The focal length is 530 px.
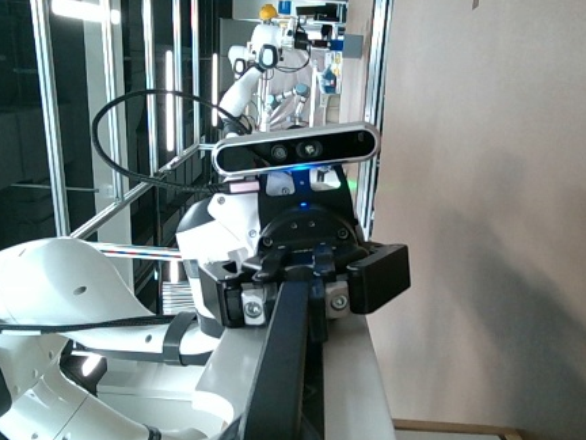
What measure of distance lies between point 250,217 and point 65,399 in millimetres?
517

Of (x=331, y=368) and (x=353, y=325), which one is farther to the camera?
(x=353, y=325)

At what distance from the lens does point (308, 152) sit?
295mm

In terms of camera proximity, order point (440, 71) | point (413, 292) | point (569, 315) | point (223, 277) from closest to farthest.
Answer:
point (223, 277)
point (569, 315)
point (440, 71)
point (413, 292)

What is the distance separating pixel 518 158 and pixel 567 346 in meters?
0.158

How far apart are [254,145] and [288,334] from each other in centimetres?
14.8

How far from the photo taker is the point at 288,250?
0.277 metres

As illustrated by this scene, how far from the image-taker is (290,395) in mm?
144

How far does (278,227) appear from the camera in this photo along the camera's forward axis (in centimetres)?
28.9

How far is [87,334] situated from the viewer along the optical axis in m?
0.587

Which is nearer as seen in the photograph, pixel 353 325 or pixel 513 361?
pixel 353 325

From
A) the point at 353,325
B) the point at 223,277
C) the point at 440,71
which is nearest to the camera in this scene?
the point at 353,325

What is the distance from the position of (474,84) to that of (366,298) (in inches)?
14.56

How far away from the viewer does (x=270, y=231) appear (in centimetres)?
29.0

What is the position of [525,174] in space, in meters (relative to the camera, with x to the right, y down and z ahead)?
(0.174, -0.034, 0.387)

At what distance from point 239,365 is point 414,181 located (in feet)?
2.096

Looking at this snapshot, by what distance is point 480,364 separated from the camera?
455mm

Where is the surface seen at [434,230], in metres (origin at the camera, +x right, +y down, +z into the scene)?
(0.180, 0.013, 0.661)

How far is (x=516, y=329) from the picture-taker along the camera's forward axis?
0.382 meters

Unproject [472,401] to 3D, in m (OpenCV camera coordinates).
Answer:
(0.165, 0.166, 0.469)

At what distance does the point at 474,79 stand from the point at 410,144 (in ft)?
1.137

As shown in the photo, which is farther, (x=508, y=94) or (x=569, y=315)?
(x=508, y=94)

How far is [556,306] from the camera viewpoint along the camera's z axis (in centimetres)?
32.2
